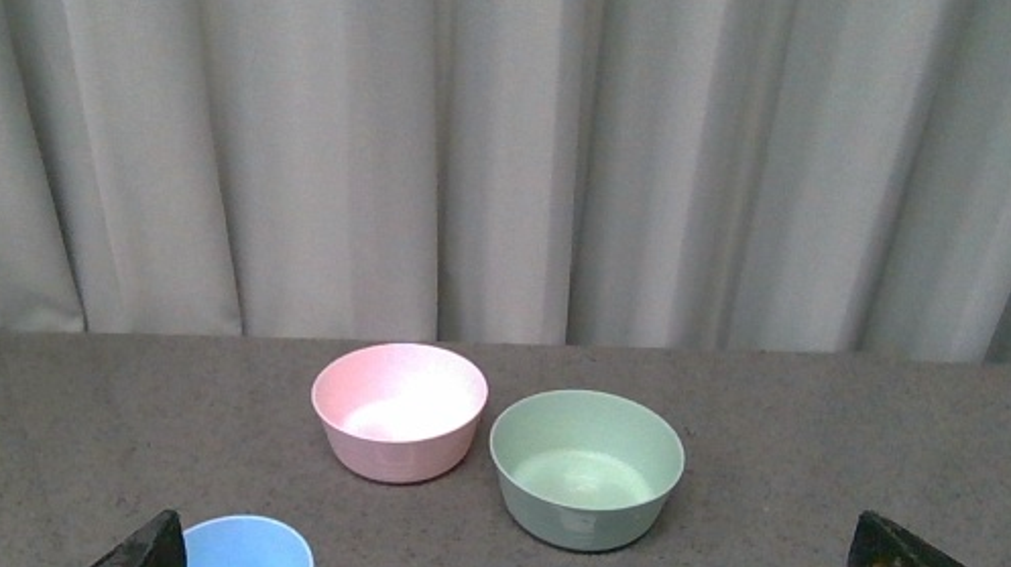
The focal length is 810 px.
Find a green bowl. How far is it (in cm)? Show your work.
Pixel: (588, 462)
Endpoints: (499, 471), (682, 471)
Apparent size = 682 - 499 = 183 px
Physical size ≈ 11.5 cm
Distance = focal length · physical size / apparent size = 810 · 11.5 / 183 = 50.9 cm
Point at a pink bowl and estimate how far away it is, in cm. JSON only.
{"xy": [399, 407], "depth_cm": 61.0}
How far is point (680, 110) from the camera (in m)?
0.618
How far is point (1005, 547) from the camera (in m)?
0.491
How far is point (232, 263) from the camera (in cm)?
69.7
